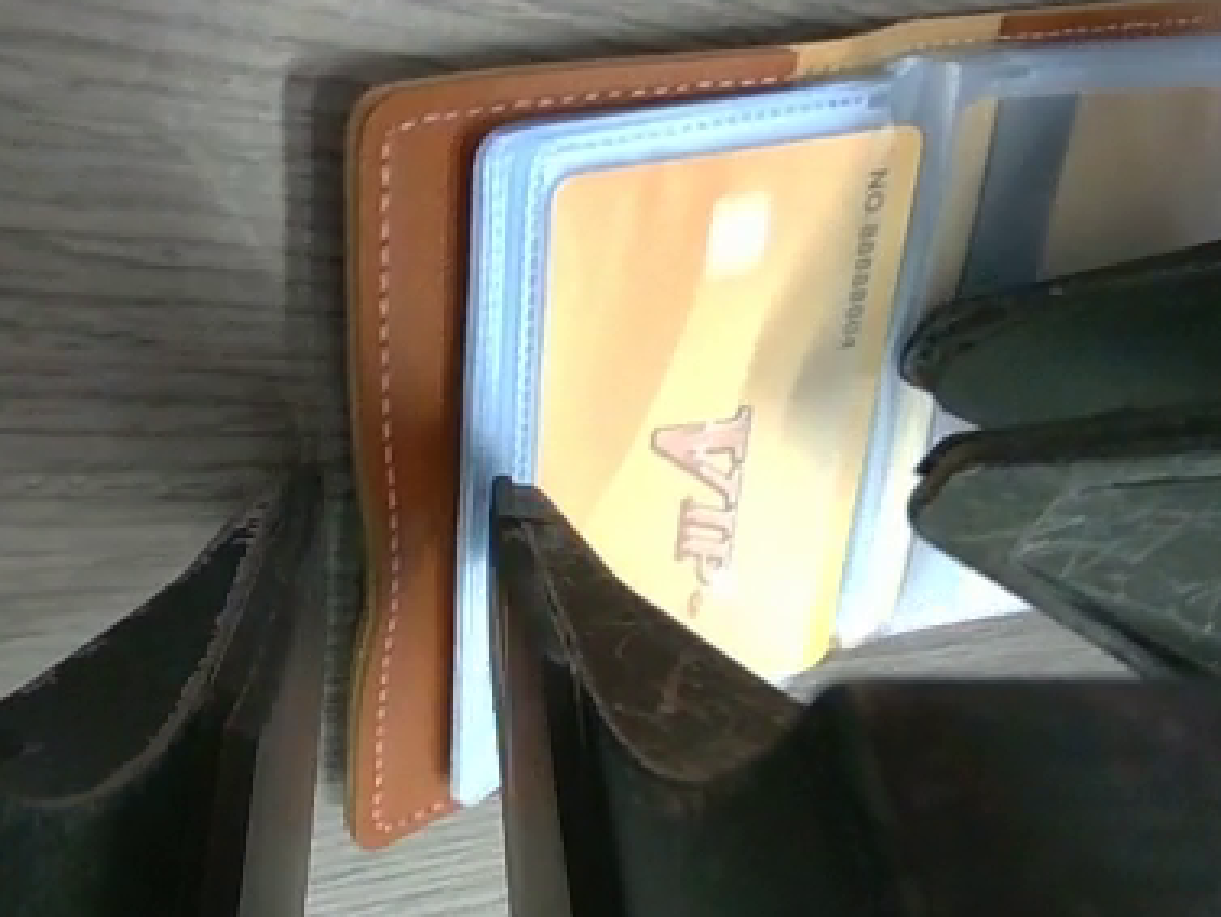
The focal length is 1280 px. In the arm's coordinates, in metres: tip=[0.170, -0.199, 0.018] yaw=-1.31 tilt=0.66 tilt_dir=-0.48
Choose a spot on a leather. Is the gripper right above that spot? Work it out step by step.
Leather: pixel (416, 134)
Going straight down, the gripper lands at: (395, 502)
Offset right in the picture ≈ 0.002 m
Offset up in the picture ≈ 0.044 m
Picture right, in the arm's axes = (cos(yaw), sin(yaw)) = (cos(-1.31), sin(-1.31)) = (0.258, -0.966)
Picture up, in the arm's axes = (-sin(yaw), cos(yaw)) = (0.966, 0.258)
Move = offset right · picture right + offset up · picture up = 0.002 · (0.258, -0.966) + 0.044 · (0.966, 0.258) = (0.043, 0.009) m
Goal = tip + move = (0.170, -0.199) + (0.043, 0.009) = (0.213, -0.190) m
Length of the move = √(0.043² + 0.009²) = 0.044 m
Lined up (within 0.02 m)? 0.044 ≥ 0.02, so no
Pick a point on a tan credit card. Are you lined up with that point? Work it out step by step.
Tan credit card: pixel (720, 299)
Going straight down, the gripper lands at: (395, 502)
Offset right in the picture ≈ 0.043 m
Offset up in the picture ≈ 0.020 m
Picture right, in the arm's axes = (cos(yaw), sin(yaw)) = (cos(-1.31), sin(-1.31)) = (0.258, -0.966)
Picture up, in the arm's axes = (-sin(yaw), cos(yaw)) = (0.966, 0.258)
Move = offset right · picture right + offset up · picture up = 0.043 · (0.258, -0.966) + 0.020 · (0.966, 0.258) = (0.030, -0.036) m
Goal = tip + move = (0.170, -0.199) + (0.030, -0.036) = (0.200, -0.235) m
Length of the move = √(0.030² + (-0.036)²) = 0.047 m
Lined up (within 0.02 m)? 0.047 ≥ 0.02, so no
